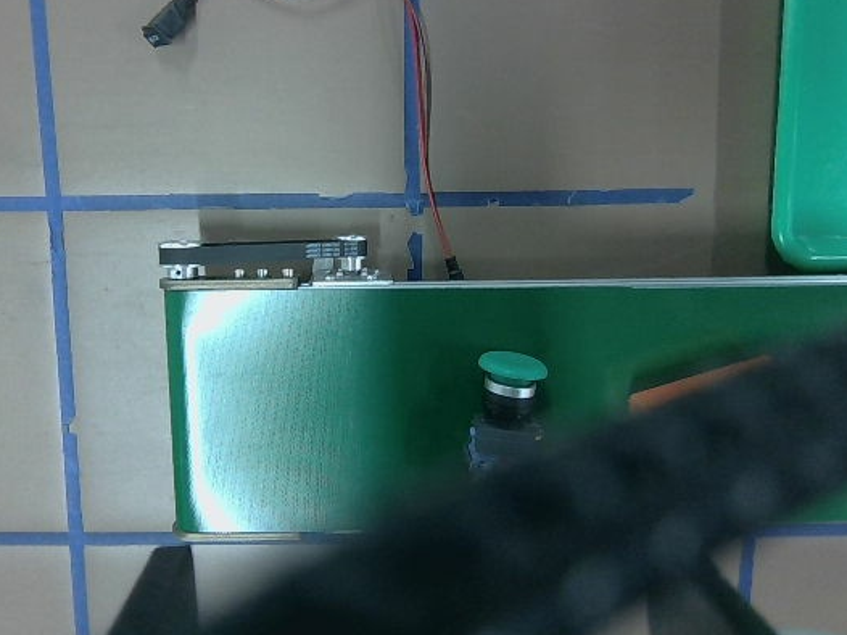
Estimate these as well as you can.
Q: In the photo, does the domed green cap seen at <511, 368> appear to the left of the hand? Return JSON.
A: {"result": false}
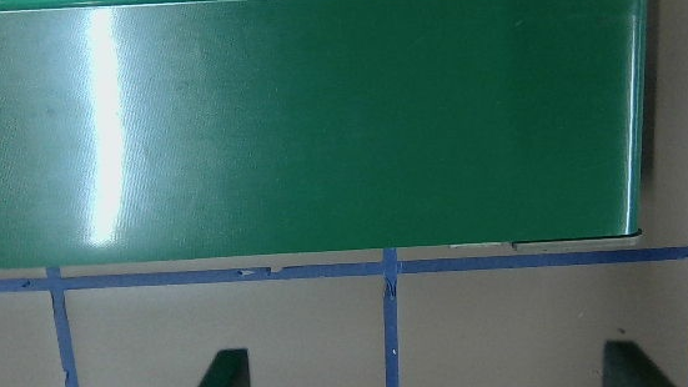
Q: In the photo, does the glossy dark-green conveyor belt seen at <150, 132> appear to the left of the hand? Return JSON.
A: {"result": true}
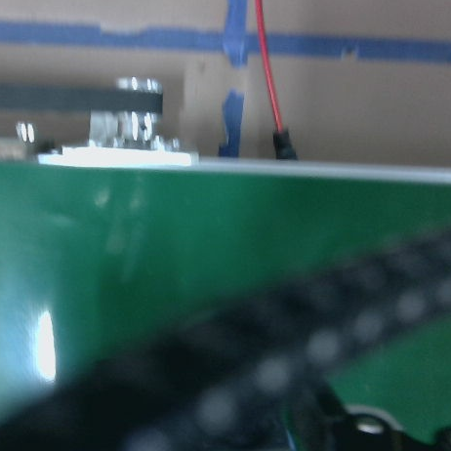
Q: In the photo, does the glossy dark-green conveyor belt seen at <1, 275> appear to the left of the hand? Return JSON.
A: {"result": true}
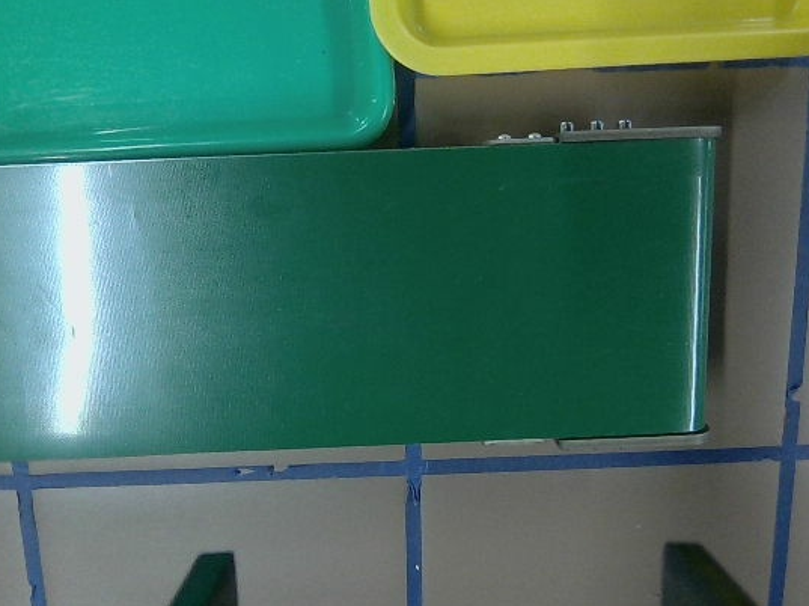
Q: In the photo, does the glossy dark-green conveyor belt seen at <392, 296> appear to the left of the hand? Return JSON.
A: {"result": true}
